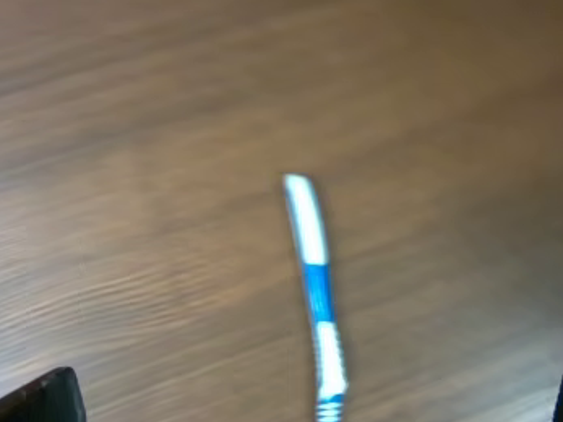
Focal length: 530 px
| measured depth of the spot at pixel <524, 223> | 29 cm |
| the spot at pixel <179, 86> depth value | 30 cm |
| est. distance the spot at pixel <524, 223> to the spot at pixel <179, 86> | 21 cm |
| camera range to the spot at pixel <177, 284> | 29 cm |
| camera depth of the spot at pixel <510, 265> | 29 cm |
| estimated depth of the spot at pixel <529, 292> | 29 cm |
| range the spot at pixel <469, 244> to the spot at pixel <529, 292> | 4 cm |
